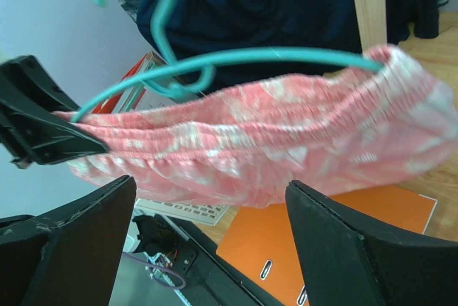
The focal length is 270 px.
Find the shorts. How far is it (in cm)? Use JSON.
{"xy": [273, 140], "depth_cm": 22.4}
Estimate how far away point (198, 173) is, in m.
0.285
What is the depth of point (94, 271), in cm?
10.3
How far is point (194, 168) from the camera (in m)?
0.277
